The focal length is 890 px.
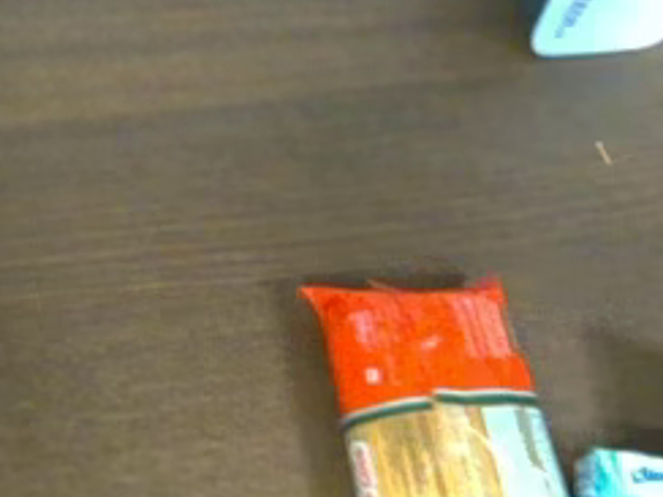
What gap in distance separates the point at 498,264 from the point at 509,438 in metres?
0.11

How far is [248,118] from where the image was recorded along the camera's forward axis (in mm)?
470

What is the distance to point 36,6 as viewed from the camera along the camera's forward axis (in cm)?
47.2

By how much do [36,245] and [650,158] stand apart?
33.1 cm

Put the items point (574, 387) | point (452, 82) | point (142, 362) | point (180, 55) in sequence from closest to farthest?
point (142, 362) < point (574, 387) < point (180, 55) < point (452, 82)

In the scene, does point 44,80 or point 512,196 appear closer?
point 44,80

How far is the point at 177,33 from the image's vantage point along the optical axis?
48.7 centimetres

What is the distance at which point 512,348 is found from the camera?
1.327 ft

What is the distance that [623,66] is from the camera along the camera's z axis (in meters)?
0.56

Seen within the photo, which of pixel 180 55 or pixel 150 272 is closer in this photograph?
pixel 150 272

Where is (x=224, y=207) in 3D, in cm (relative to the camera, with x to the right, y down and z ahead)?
(-5.3, -2.0, 44.0)

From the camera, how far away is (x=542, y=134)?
51.5cm

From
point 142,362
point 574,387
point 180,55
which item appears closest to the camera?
point 142,362

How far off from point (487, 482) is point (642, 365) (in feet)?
0.43

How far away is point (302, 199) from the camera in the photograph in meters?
0.45

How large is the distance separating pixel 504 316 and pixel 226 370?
124 mm

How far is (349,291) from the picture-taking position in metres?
0.41

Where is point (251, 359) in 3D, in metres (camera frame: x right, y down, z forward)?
(-0.037, 0.051, 0.403)

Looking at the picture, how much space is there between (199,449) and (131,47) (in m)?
0.23

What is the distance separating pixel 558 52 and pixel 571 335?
0.18 meters

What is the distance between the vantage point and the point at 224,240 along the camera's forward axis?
0.43 meters

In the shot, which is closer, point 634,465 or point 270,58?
point 634,465

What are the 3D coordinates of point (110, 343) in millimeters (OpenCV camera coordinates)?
(-99, 43, 388)
